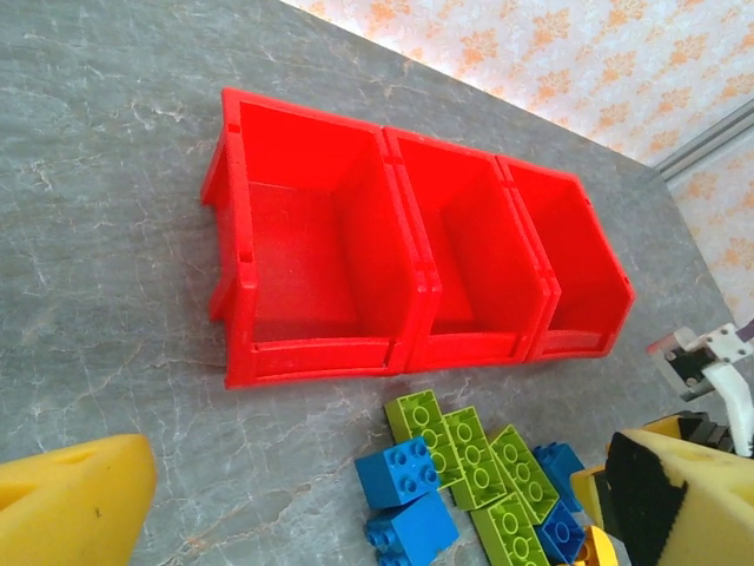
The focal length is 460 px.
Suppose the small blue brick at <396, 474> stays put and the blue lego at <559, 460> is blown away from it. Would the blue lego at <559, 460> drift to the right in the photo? Yes.
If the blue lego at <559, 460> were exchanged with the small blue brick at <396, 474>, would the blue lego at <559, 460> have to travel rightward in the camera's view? No.
